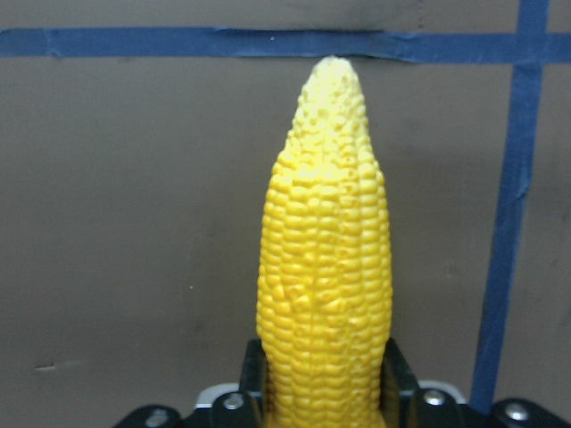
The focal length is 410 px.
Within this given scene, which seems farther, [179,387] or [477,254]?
[179,387]

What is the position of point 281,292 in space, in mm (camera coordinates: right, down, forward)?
(-2, 24, 125)

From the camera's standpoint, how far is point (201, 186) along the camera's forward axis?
0.162 meters

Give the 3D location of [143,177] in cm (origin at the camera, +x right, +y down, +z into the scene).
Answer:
(-5.8, -1.4, 16.3)

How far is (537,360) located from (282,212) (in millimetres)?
130

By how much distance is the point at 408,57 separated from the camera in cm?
14.6

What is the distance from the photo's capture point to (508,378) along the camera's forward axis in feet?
0.566

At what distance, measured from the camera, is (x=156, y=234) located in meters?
0.168

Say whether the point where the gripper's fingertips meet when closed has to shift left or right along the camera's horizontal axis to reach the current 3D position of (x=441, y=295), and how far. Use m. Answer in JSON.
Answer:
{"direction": "right", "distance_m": 0.049}

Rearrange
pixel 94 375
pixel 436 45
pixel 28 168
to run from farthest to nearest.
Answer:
pixel 94 375, pixel 28 168, pixel 436 45

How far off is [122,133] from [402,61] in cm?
10.8

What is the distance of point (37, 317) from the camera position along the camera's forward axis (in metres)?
0.181

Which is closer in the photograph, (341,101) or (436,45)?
(341,101)

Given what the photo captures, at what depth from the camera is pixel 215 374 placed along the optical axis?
0.181 metres

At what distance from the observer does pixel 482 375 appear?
0.173m

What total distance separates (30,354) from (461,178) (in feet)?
0.654

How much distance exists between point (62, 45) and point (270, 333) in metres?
0.130

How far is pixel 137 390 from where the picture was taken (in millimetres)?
186

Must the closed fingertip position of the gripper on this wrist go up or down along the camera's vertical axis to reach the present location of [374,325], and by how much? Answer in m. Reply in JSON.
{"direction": "up", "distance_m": 0.024}

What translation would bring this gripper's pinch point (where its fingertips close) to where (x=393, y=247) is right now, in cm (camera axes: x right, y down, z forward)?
(2.9, -4.5, 0.2)

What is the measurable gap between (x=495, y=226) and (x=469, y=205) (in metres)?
0.013

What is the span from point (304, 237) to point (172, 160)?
0.070 metres

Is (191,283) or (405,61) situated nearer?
(405,61)

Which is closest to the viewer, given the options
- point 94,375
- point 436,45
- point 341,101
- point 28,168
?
point 341,101

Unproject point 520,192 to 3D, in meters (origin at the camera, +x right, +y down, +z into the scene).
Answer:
(0.087, -0.008, 0.155)

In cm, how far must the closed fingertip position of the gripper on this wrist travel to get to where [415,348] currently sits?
4.2

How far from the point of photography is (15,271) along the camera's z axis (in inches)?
6.94
